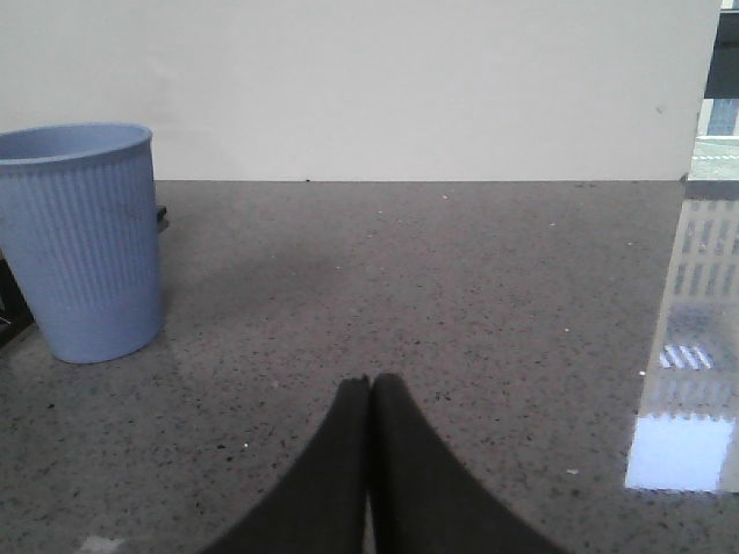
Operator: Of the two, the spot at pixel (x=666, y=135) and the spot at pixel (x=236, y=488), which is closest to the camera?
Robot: spot at pixel (x=236, y=488)
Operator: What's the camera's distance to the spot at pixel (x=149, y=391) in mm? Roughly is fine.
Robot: 269
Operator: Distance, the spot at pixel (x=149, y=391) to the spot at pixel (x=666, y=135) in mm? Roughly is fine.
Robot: 490
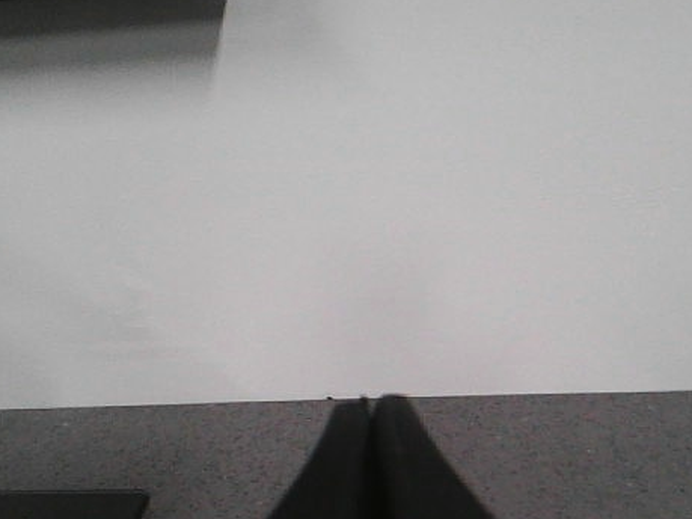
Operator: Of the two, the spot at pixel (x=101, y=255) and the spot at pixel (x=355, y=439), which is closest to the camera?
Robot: spot at pixel (x=355, y=439)
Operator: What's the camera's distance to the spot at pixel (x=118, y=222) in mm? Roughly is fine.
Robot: 542
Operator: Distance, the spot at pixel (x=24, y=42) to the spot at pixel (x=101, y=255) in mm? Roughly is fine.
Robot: 153
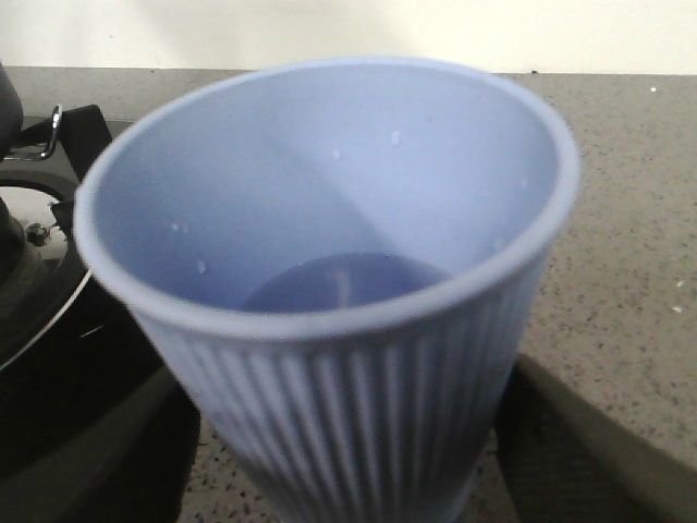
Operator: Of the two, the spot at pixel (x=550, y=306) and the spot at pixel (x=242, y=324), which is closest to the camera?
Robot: spot at pixel (x=242, y=324)
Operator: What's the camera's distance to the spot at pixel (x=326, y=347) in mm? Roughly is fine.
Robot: 61
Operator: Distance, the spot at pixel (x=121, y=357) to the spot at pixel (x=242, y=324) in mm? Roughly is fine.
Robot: 160
